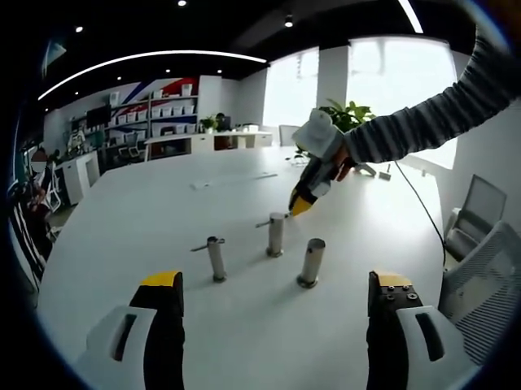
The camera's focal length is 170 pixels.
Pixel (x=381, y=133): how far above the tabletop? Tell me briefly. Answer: Its height is 0.193 metres.
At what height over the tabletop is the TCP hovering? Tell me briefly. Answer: The tips are 0.077 metres up.
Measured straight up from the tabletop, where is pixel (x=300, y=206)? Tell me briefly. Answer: Its height is 0.034 metres.
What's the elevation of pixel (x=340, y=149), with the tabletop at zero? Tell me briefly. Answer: Its height is 0.151 metres.
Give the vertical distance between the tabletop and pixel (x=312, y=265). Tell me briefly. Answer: It's 0.040 metres up.
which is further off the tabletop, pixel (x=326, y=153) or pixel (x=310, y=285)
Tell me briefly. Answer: Pixel (x=326, y=153) is higher.
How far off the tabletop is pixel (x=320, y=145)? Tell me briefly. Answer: Its height is 0.153 metres.
